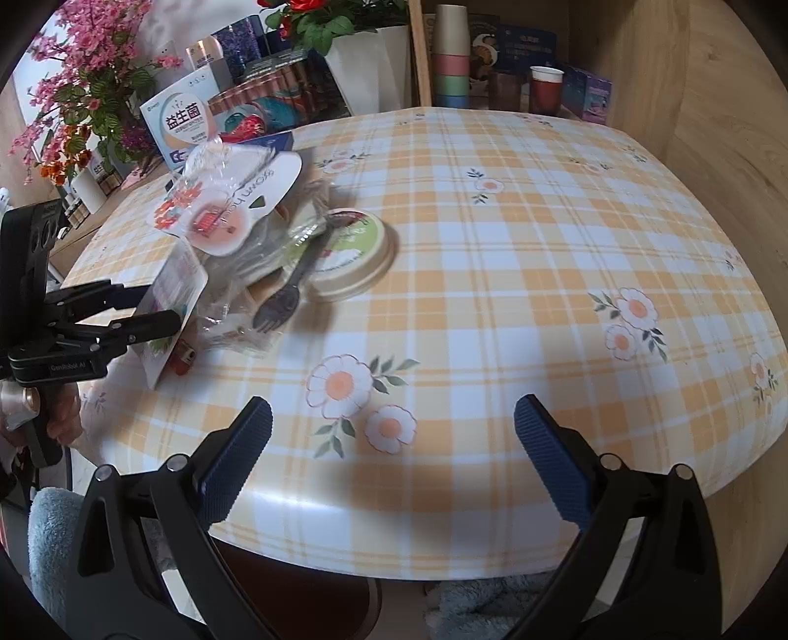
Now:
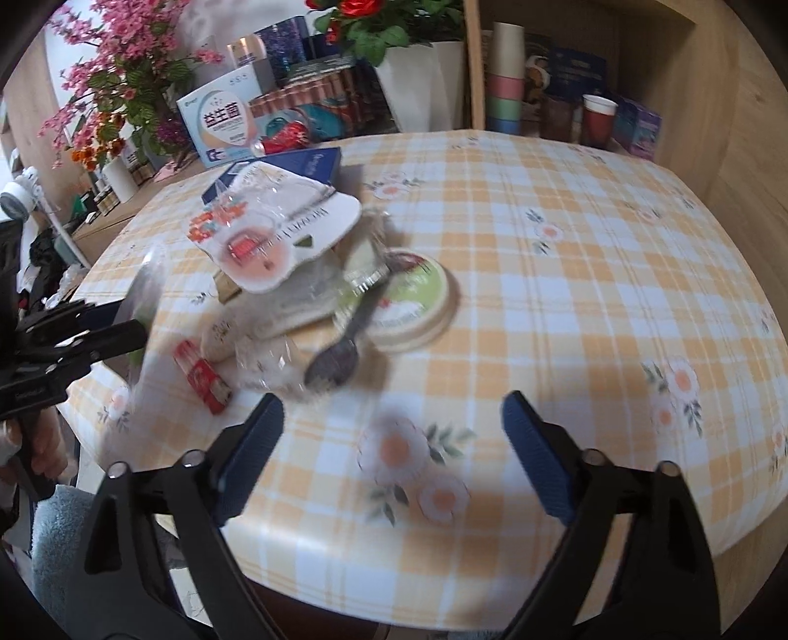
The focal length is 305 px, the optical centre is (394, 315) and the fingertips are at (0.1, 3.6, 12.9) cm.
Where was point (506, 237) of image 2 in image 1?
[446, 192]
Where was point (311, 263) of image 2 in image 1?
[260, 223]
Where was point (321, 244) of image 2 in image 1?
[271, 202]
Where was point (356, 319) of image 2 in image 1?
[299, 268]
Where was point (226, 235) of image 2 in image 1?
[189, 215]
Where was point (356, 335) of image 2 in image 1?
[299, 281]
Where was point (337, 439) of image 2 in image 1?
[286, 380]
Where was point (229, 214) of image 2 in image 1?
[188, 197]
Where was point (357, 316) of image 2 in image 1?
[300, 265]
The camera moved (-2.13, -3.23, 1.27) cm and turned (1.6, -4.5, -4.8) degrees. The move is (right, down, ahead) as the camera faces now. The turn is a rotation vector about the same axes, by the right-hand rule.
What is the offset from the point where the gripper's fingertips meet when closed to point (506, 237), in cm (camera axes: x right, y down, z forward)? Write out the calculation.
Match in image 1: (446, 192)
Lens distortion: too large to triangulate
Estimated depth ≈ 24.9 cm
Right of the camera ≈ 9.8 cm
Down from the camera ≈ -6.9 cm
Offset = (right, down, depth) - fingertips = (9.8, -6.9, 24.9) - (0.1, 3.6, 12.9) = (9.7, -10.5, 12.0) cm
Would closing now pinch that exact spot? no
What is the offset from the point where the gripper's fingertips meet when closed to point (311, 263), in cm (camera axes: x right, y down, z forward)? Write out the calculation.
Match in image 1: (260, 223)
Lens distortion: too large to triangulate
Estimated depth ≈ 19.6 cm
Right of the camera ≈ -5.6 cm
Down from the camera ≈ -3.5 cm
Offset = (right, down, depth) - fingertips = (-5.6, -3.5, 19.6) - (0.1, 3.6, 12.9) = (-5.7, -7.1, 6.7) cm
Would closing now pinch that exact spot? no
